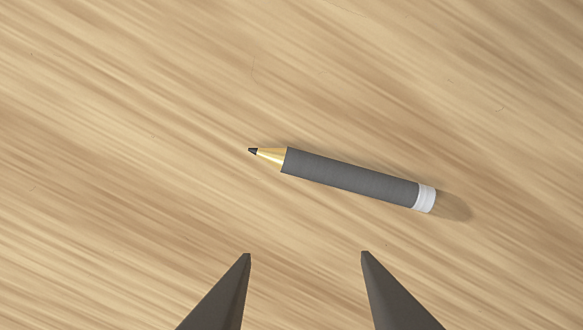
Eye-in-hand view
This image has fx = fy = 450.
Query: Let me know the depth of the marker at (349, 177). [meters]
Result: Roughly 0.251 m.
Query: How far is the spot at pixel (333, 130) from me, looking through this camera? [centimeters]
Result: It's 25.8 cm away.
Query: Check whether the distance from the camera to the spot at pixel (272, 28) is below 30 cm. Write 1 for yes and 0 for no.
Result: 1
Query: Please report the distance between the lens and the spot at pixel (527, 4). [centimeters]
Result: Looks like 23.4 cm.
